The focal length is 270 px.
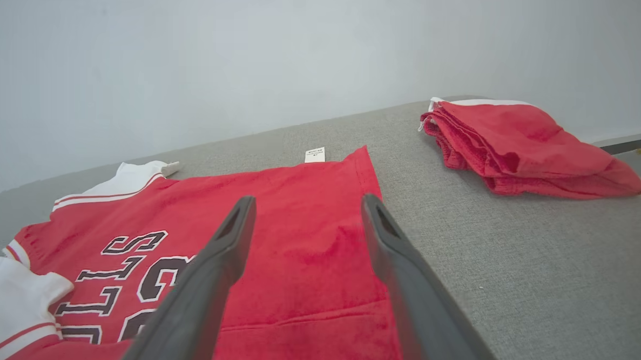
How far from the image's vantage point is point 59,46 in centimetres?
51.9

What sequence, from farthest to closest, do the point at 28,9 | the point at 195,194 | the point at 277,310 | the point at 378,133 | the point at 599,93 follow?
the point at 599,93 > the point at 28,9 > the point at 378,133 > the point at 195,194 > the point at 277,310

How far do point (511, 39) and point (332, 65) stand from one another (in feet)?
1.300

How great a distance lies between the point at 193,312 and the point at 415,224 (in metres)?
0.212

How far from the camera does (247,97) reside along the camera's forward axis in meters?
0.604

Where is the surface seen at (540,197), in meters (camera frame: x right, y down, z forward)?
(0.206, 0.017, 0.244)

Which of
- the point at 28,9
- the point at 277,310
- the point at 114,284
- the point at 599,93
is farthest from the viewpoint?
the point at 599,93

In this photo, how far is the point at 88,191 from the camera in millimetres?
345

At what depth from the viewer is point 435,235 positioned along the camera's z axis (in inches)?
8.95

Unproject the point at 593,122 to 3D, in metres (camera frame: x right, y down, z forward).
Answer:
(0.745, -0.158, 0.708)

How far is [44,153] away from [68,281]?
24.29 inches

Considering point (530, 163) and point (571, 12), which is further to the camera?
point (571, 12)

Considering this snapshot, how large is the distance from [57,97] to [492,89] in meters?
0.994

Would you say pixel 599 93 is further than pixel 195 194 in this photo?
Yes

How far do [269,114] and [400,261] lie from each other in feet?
1.962

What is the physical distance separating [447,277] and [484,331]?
0.135 feet

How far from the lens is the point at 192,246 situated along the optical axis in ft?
0.822

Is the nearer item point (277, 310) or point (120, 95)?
point (277, 310)

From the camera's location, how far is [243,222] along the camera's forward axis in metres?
0.094

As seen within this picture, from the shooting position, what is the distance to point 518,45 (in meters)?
0.592

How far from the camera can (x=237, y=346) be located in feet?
0.560

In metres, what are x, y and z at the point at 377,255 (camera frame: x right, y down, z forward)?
(0.019, 0.025, 0.088)

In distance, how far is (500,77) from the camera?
0.628 meters
